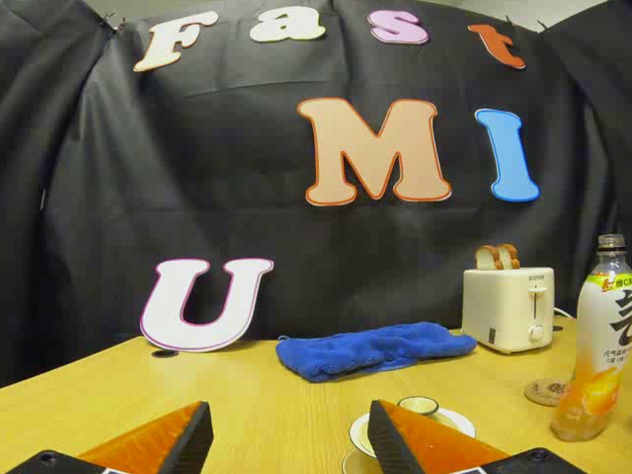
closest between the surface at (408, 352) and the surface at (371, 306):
The surface at (408, 352).
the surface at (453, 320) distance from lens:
70.3 cm.
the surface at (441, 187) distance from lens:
72.0 cm.
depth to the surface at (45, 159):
59.8 cm.
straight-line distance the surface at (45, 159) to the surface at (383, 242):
92.4 cm.
